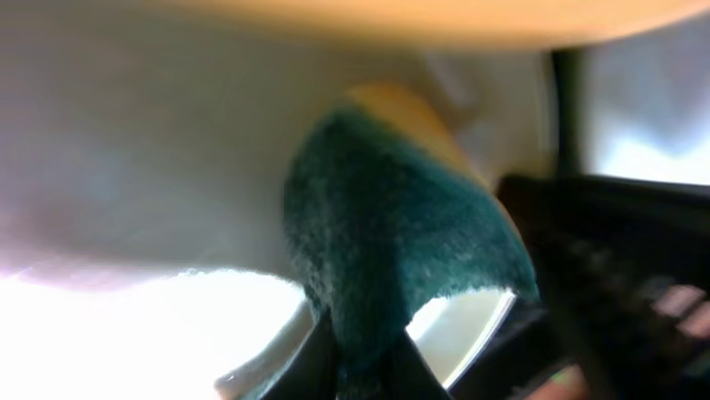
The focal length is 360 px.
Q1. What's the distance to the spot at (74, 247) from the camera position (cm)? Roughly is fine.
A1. 7 cm

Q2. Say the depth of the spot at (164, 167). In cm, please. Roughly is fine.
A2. 7 cm

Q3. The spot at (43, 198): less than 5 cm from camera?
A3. no

